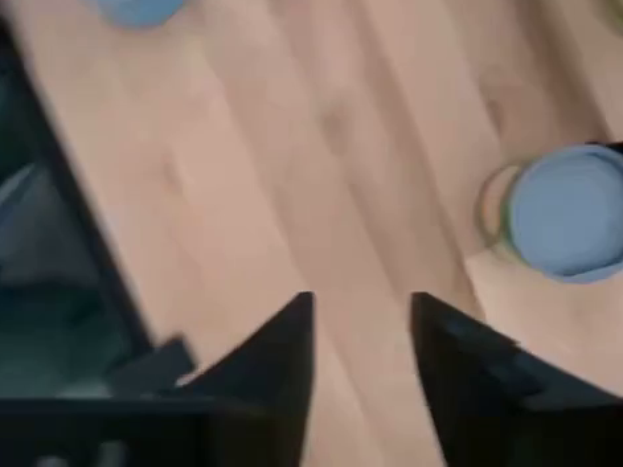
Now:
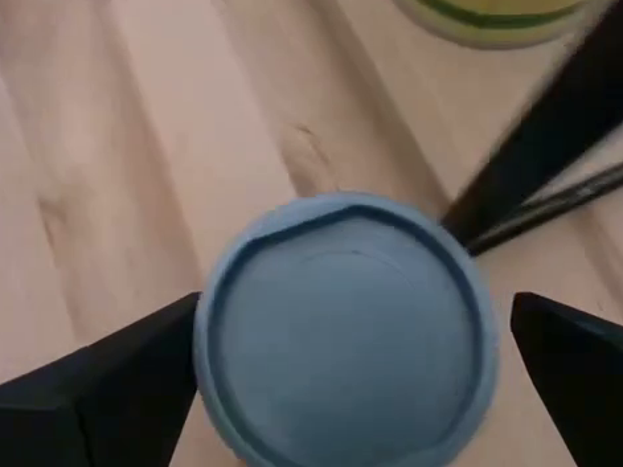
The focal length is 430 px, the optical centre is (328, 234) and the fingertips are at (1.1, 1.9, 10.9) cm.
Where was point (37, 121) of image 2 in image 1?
[306, 58]
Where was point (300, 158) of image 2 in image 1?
[493, 91]
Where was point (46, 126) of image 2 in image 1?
[315, 62]
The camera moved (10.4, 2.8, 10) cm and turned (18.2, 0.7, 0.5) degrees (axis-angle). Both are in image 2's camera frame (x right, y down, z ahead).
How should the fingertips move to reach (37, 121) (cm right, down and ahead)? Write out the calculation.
In image 1: (306, 58)
Lens distortion: small
Without the rotation = (306, 58) rotated by (-18.2, -0.7, -0.5) degrees = (302, 204)
Disparity in x = 302 - 37 = 265 px
Pixels from centre = 302 - 328 = -26 px
Depth = (focal length * move right - pixels from centre * move ahead) / disparity = (430 * 10.4 - (-26) * 10) / 265 = (4472 - (-260)) / 265 = 4732 / 265 = 17.9 cm
Right of the camera ≈ -12.3 cm
Down from the camera ≈ -4.8 cm
Offset = (right, down, depth) - fingertips = (-12.3, -4.8, 17.9) - (1.1, 1.9, 10.9) = (-13.4, -6.7, 7.0) cm
Between the fingers? no
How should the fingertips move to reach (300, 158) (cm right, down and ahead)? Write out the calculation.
In image 1: (493, 91)
Lens distortion: small
Without the rotation = (493, 91) rotated by (-18.2, -0.7, -0.5) degrees = (478, 232)
Disparity in x = 478 - 300 = 178 px
Pixels from centre = 478 - 328 = 150 px
Depth = (focal length * move right - pixels from centre * move ahead) / disparity = (430 * 10.4 - 150 * 10) / 178 = (4472 - 1500) / 178 = 2972 / 178 = 16.7 cm
Right of the camera = (x - centre x) * depth / focal length = (300 - 328) * 16.7 / 430 = -1.1 cm
Down from the camera = (y - centre y) * depth / focal length = (158 - 234) * 16.7 / 430 = -3.0 cm
Offset = (right, down, depth) - fingertips = (-1.1, -3.0, 16.7) - (1.1, 1.9, 10.9) = (-2.2, -4.9, 5.8) cm
Between the fingers? no
